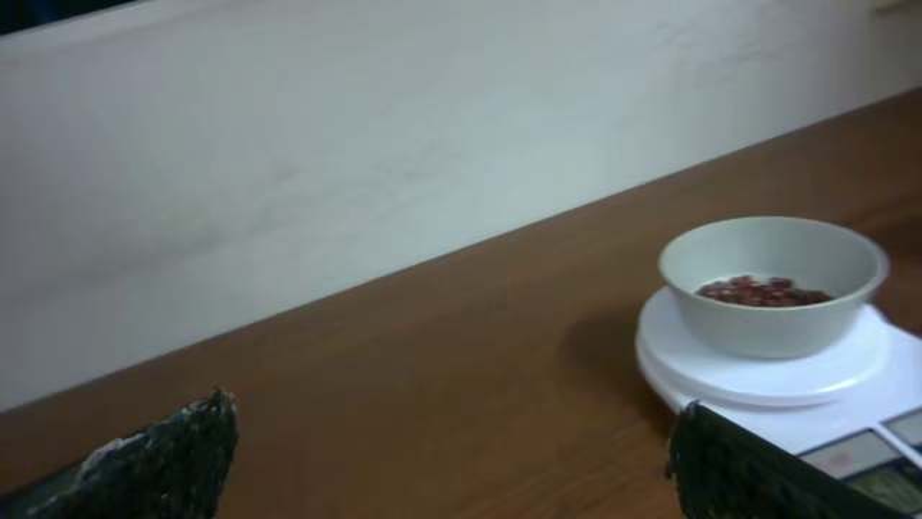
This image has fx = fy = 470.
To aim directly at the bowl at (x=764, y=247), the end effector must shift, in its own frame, down.
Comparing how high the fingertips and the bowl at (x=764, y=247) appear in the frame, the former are lower.
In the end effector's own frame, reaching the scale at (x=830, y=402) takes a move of 21.1 cm right, 11.7 cm down and 13.1 cm forward.
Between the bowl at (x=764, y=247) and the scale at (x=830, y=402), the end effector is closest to the scale.
